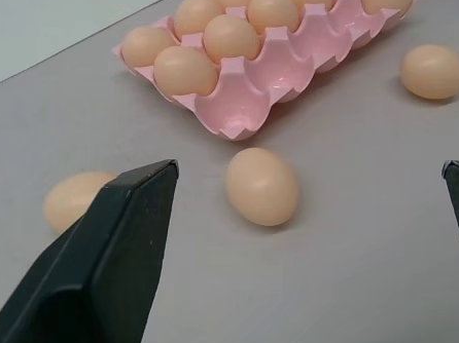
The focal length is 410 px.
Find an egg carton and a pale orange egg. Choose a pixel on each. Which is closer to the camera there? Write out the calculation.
Egg carton: pixel (235, 110), depth ~ 27.4 cm
Pale orange egg: pixel (271, 8), depth ~ 30.3 cm
Comparison: 27.4 < 30.3
Answer: egg carton
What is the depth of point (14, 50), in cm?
34.8
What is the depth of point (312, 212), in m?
0.233
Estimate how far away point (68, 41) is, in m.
0.358
